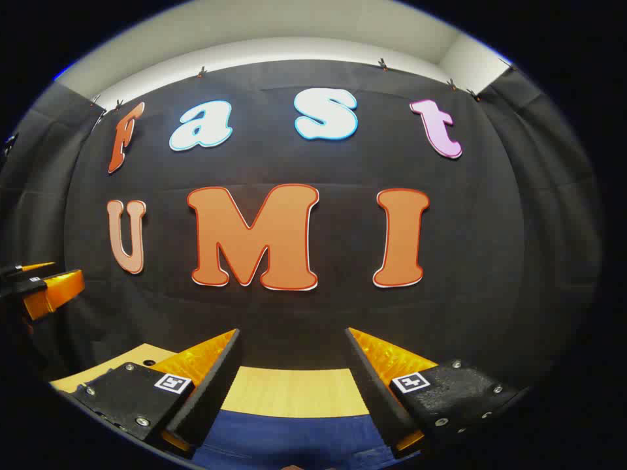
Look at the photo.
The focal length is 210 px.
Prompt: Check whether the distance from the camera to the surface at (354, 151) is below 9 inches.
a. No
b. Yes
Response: a.

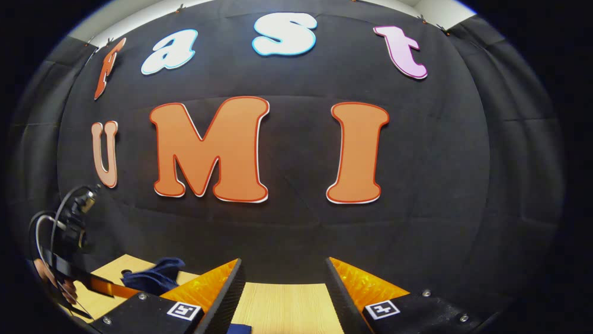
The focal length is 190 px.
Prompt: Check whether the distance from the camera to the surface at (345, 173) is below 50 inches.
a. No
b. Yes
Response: b.

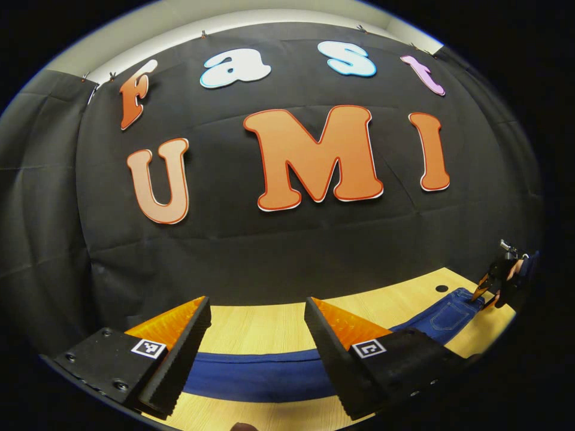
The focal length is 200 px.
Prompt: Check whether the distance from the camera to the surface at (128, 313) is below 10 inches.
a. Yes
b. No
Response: b.

